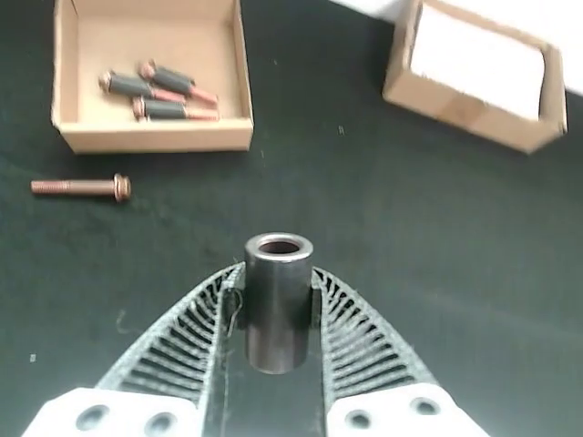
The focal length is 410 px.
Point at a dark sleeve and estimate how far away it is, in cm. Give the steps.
Position in the image: (278, 305)
Edges: (243, 301), (311, 304)
Size in pixels = sqrt((311 - 243)^2 + (304 - 301)^2) = 68 px
Actual size ≈ 2.0 cm
Depth = focal length * actual size / size in pixels = 410 * 2.0 / 68 = 12.1 cm
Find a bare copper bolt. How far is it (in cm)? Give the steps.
Position in the image: (80, 187)
Edges: (31, 188), (130, 188)
Size in pixels = 130 - 31 = 99 px
Actual size ≈ 7.7 cm
Depth = focal length * actual size / size in pixels = 410 * 7.7 / 99 = 31.9 cm
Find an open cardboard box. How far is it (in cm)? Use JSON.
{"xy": [156, 41], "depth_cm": 40.8}
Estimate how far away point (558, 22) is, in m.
0.49
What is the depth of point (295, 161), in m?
0.40
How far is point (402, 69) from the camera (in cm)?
41.2
